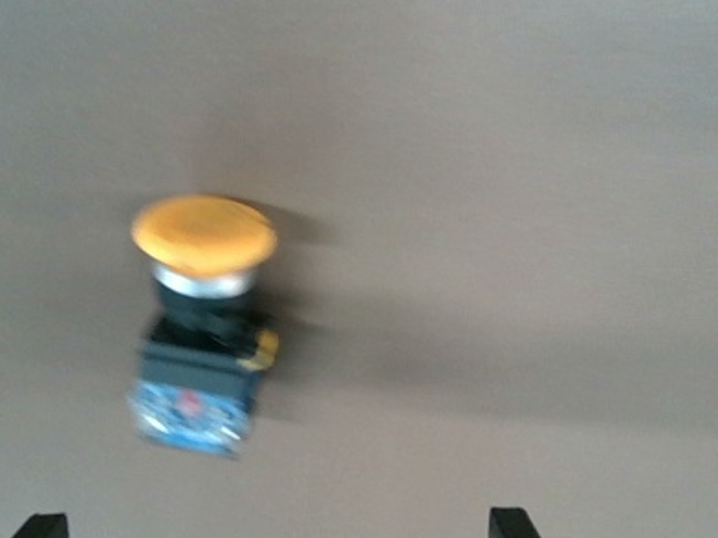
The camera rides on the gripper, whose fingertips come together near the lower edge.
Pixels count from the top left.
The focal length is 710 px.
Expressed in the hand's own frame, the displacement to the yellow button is 2.4 cm to the left, 6.5 cm up and 4.2 cm forward.
